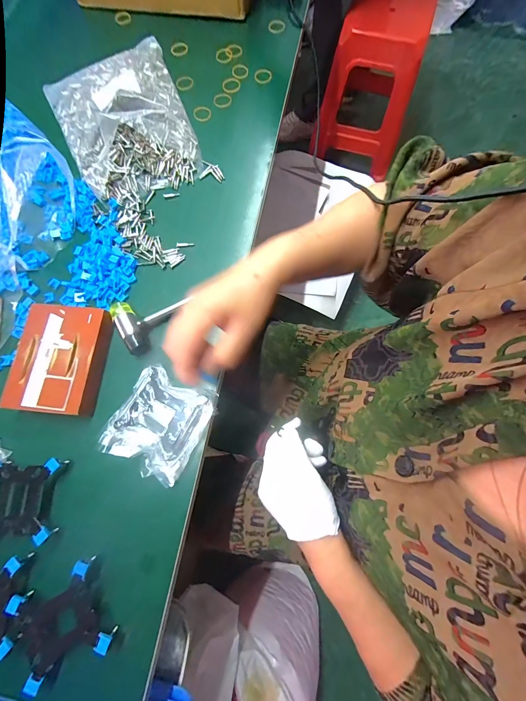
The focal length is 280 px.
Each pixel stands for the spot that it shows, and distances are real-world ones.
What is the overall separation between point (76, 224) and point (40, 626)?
0.513 metres

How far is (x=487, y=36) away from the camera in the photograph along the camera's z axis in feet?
5.577

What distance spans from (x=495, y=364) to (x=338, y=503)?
0.681ft

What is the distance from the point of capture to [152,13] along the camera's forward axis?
573mm

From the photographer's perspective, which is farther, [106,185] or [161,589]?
[106,185]

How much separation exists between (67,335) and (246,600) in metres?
0.838

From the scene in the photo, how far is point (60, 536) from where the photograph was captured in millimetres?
334

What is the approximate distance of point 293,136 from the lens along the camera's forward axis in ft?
4.780

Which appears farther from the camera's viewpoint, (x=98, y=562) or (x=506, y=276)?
(x=98, y=562)

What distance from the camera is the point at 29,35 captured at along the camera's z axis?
0.546 m

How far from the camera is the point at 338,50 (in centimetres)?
103.1

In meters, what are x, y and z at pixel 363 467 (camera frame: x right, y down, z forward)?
(0.099, 0.115, 0.276)

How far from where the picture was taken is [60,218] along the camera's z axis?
44.2 cm

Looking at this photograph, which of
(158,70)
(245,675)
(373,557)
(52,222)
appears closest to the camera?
(373,557)

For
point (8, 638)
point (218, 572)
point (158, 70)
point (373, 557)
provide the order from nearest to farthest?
point (373, 557)
point (8, 638)
point (158, 70)
point (218, 572)

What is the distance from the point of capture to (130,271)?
0.416 metres

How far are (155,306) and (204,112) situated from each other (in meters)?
0.370

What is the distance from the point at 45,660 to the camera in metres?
0.291

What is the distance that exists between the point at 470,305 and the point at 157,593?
17.29 inches

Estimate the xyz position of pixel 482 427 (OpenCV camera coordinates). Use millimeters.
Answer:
(143, 50, 184)

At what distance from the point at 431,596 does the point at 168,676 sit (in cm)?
37.1

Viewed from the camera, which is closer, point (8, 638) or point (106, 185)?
point (8, 638)

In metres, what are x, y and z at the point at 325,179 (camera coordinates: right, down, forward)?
(0.217, -0.598, 0.986)
